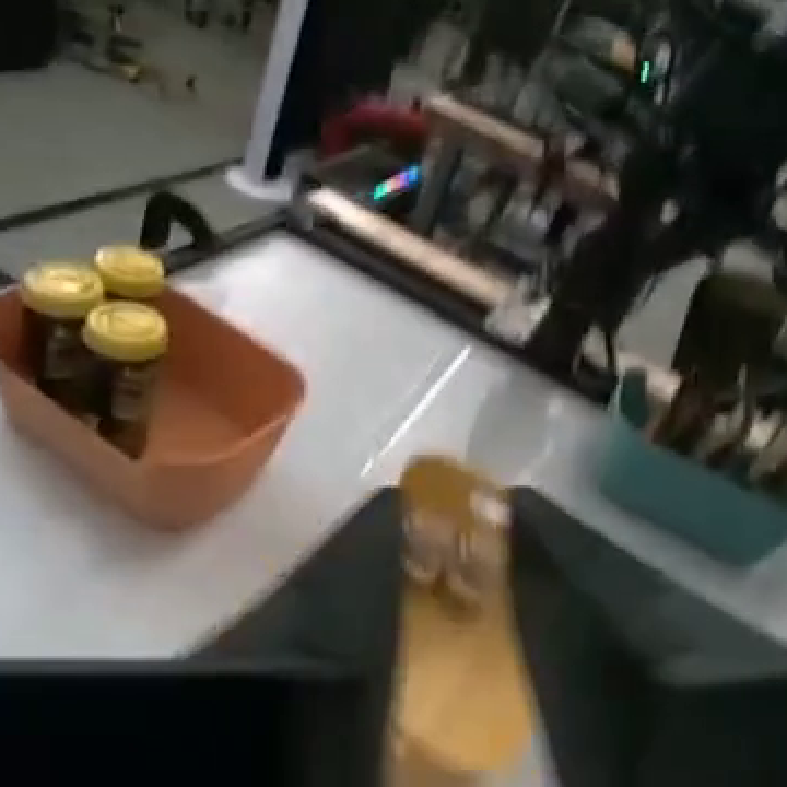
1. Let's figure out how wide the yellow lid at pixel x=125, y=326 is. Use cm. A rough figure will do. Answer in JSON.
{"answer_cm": 5}
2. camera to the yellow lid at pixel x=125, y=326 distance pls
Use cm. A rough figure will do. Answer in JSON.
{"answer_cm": 45}
